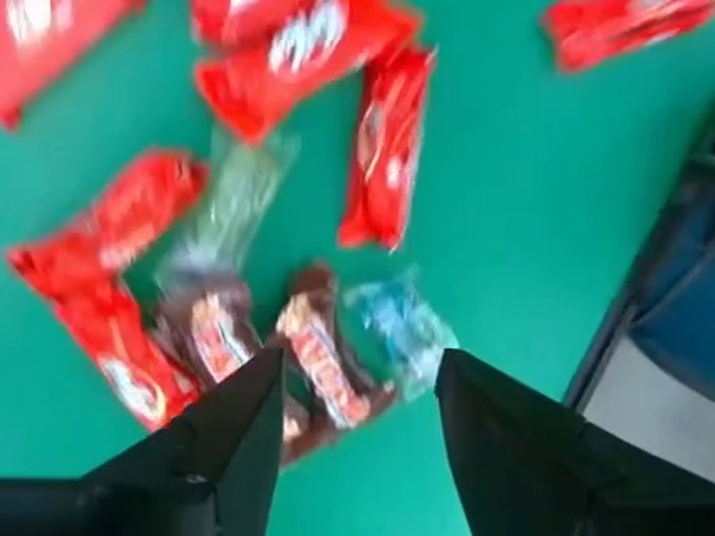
> Judging from the image, how far is the red KitKat wrapper at (44, 15) from the red candy at (397, 74)?
5.6 in
> teleop here, will the red candy at (397, 74) fit between the pads at 2.5 in open?
Yes
> Need the red candy at (397, 74)'s length.
3.3 in
> the depth at the red candy at (397, 74)?
9.1 in
> what depth is the red KitKat wrapper at (44, 15) at
7.9 in
